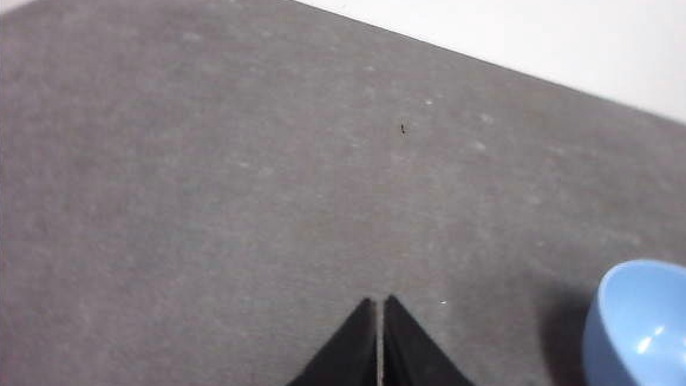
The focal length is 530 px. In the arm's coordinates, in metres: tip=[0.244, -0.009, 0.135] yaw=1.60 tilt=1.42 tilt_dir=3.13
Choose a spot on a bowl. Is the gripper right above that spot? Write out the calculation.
Bowl: at (673, 362)
Spot straight below the gripper: below the image
Offset right in the image ≈ 0.205 m
Offset up in the image ≈ 0.127 m
Image right, in the arm's axes = (cos(yaw), sin(yaw)) = (cos(1.60), sin(1.60)) = (-0.029, 1.000)
Image up, in the arm's axes = (-sin(yaw), cos(yaw)) = (-1.000, -0.029)
Move = offset right × image right + offset up × image up = 0.205 × (-0.029, 1.000) + 0.127 × (-1.000, -0.029) = (-0.133, 0.201) m
Goal = tip + move = (0.244, -0.009) + (-0.133, 0.201) = (0.111, 0.192) m
Length of the move = √((-0.133)² + 0.201²) = 0.241 m
Lined up (within 0.02 m)? 0.241 ≥ 0.02, so no
